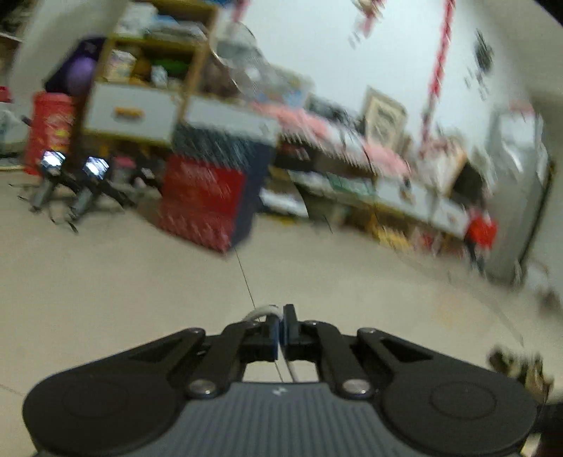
Estimate the depth separation of pixel (207, 150) relative to pixel (87, 387). Report lengths in mm. A rough figure will do.
510 millimetres
What depth would a depth sensor at the camera report for pixel (197, 180) (mm)? A rough figure will do.
583 millimetres
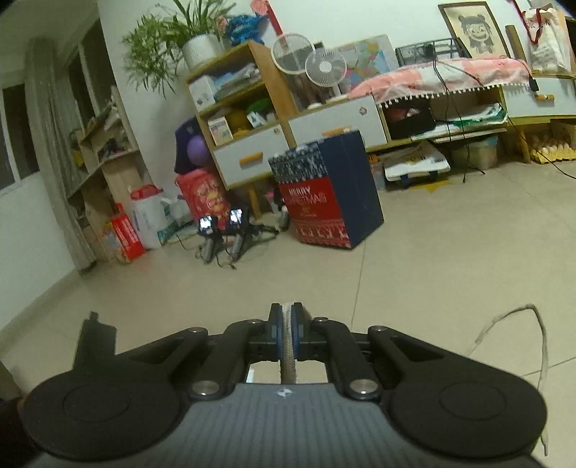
Estimate the depth separation of pixel (198, 311) relative to pixel (219, 350). Report lengths in mm. A rough figure will do.
645 millimetres
What depth would a depth sensor at the camera report for pixel (430, 259) (mm)? A rough figure will do.
555 millimetres
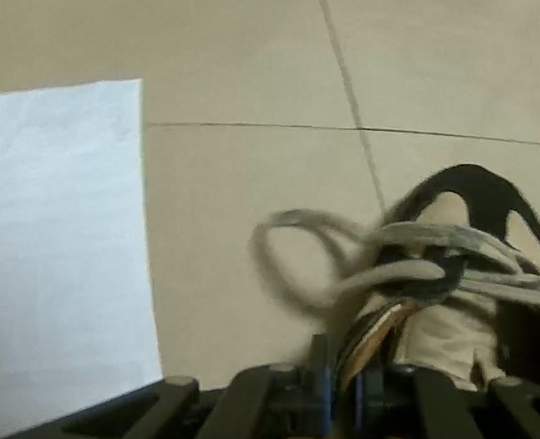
Estimate the depth separation of pixel (175, 94) relative to pixel (255, 390). Report lengths in mm. A rough figure will do.
206 millimetres
What depth would a depth sensor at the camera report for pixel (265, 302) (mm)? A rough figure will do.
229 millimetres
